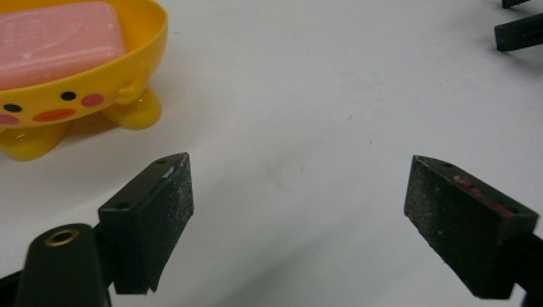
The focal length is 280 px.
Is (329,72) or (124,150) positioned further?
(329,72)

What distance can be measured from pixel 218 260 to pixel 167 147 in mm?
74

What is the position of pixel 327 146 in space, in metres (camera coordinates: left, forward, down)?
(-0.035, 0.177, -0.005)

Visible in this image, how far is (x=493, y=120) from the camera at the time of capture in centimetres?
20.0

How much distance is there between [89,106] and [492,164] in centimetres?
23.9

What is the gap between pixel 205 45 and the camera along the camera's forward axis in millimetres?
219

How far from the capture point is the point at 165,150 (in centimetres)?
16.7

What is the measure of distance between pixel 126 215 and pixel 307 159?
123mm

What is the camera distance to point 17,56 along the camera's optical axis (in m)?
0.123

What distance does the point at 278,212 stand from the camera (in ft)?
0.498

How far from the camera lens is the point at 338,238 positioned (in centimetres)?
14.7

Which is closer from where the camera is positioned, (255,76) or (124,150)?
(124,150)

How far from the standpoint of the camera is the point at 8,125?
0.126 m

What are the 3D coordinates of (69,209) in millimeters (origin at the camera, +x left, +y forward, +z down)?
(106, 144, 29)

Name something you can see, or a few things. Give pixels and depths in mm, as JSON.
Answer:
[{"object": "soap dish", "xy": [78, 83], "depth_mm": 120}, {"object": "pink soap", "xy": [56, 39], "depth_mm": 130}]

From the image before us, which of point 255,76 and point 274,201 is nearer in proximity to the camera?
point 274,201

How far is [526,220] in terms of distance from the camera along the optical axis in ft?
0.198

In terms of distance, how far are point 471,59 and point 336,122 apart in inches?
5.80
